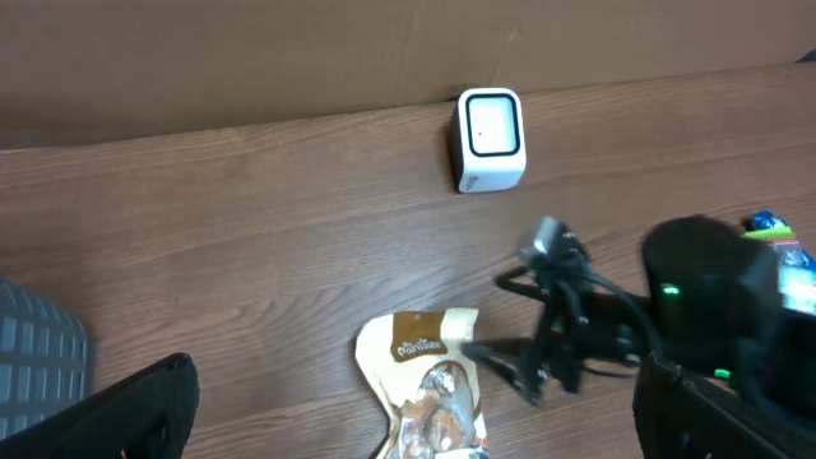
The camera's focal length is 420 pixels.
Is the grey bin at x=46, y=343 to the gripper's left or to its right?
left
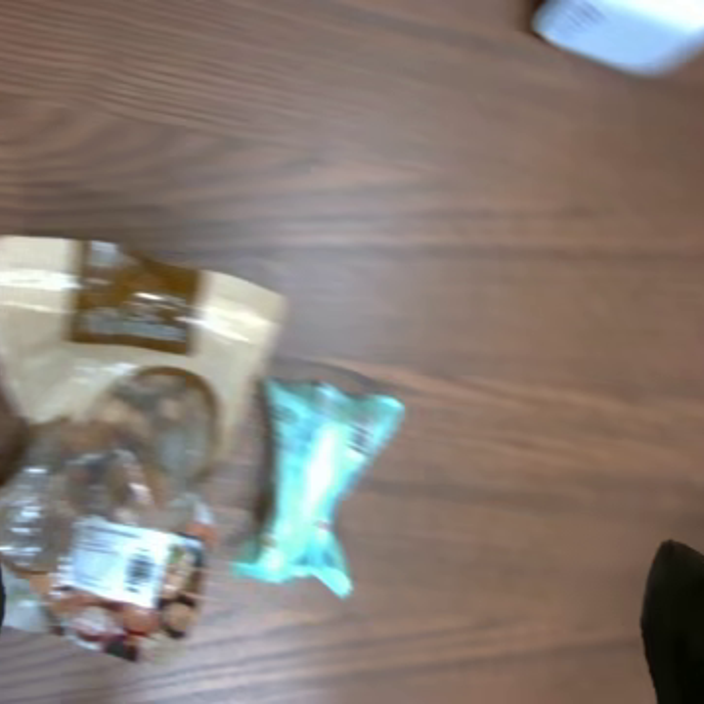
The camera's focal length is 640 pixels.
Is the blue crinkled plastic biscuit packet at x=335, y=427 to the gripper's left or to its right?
right
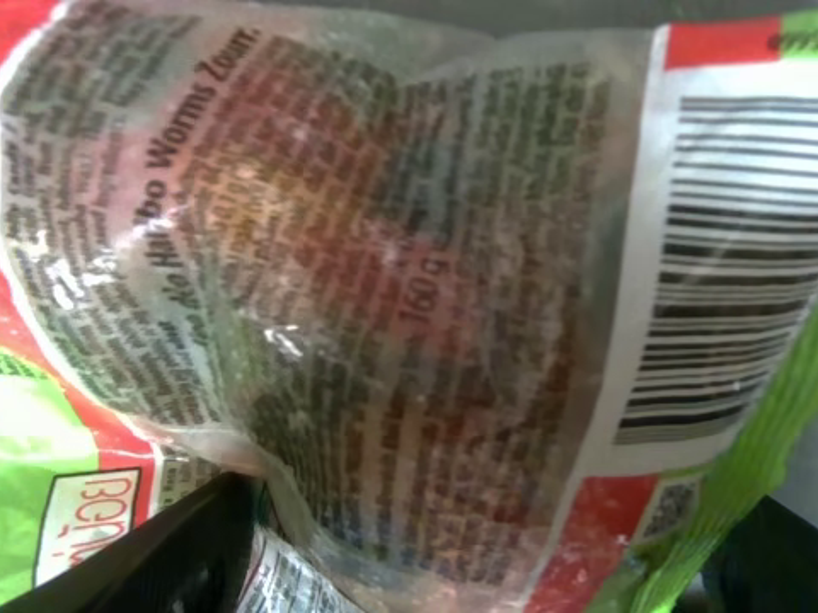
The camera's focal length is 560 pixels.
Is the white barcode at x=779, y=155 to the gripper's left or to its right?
right
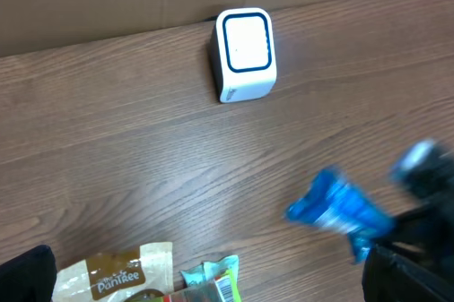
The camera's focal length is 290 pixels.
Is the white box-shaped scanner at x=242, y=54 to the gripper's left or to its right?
right
